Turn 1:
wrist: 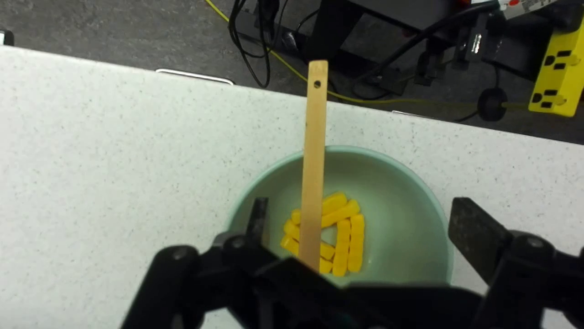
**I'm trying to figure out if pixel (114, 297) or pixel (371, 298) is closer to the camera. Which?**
Pixel (371, 298)

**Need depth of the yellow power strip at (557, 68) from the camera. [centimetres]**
34.0 centimetres

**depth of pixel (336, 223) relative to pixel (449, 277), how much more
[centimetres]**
7.1 centimetres

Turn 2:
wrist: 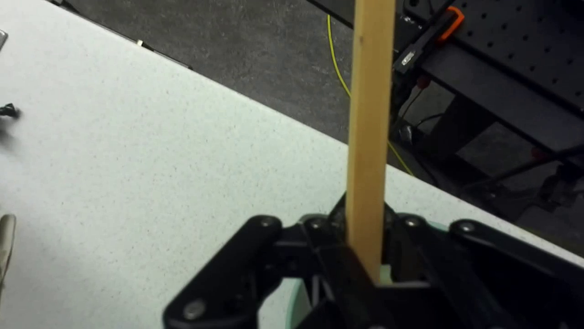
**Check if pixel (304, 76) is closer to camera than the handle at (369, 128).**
Nope

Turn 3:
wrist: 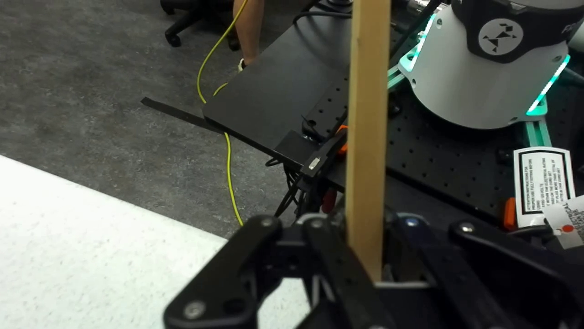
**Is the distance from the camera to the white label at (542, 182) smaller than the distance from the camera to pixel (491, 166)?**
Yep

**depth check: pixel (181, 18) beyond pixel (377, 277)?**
Yep

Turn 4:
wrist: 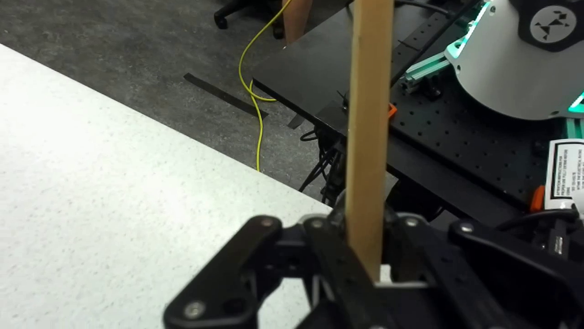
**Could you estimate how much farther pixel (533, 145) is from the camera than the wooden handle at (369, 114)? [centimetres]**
28.4 centimetres

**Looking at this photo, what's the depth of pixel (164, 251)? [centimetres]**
26.7 centimetres

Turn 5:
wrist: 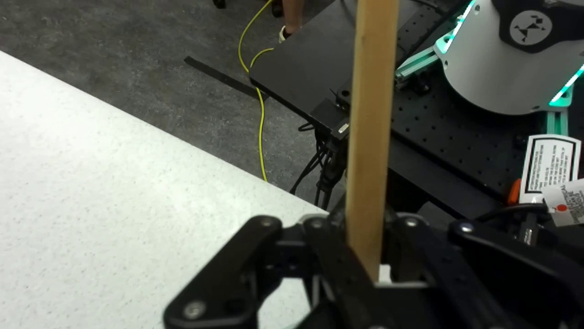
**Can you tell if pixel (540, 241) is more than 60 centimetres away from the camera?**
Nope

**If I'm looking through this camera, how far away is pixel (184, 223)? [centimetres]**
31.9 centimetres

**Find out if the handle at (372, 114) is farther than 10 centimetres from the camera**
Yep

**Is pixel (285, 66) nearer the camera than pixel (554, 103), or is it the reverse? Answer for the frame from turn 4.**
Pixel (554, 103)

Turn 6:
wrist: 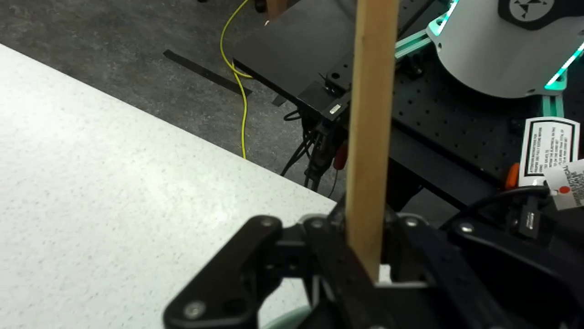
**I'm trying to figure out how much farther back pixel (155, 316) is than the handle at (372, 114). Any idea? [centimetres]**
10.6 centimetres

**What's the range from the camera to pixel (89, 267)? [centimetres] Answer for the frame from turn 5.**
29.6 centimetres

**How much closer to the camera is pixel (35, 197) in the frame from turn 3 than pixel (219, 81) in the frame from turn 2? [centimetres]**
106.2 centimetres

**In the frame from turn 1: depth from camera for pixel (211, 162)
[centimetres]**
31.5 centimetres

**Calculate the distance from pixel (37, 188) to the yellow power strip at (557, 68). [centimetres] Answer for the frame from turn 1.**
52.2 centimetres

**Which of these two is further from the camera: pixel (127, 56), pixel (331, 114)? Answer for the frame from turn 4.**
Pixel (127, 56)

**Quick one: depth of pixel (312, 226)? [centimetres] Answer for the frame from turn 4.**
12.5 centimetres

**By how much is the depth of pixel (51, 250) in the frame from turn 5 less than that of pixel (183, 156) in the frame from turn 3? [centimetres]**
106.9 centimetres

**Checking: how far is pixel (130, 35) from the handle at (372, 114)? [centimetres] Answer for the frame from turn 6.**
176.8 centimetres

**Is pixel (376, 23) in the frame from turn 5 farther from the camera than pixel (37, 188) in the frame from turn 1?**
Nope

